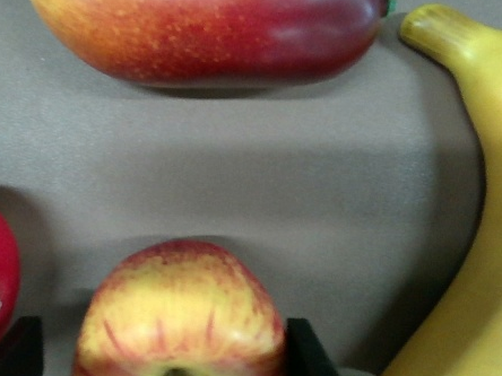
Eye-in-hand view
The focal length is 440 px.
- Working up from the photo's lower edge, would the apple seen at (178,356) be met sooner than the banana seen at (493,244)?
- yes
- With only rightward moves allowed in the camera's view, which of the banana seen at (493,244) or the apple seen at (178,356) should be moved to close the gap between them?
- the apple
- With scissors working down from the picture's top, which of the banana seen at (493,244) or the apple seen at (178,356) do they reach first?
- the banana
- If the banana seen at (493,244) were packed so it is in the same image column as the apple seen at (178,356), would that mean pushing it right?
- no
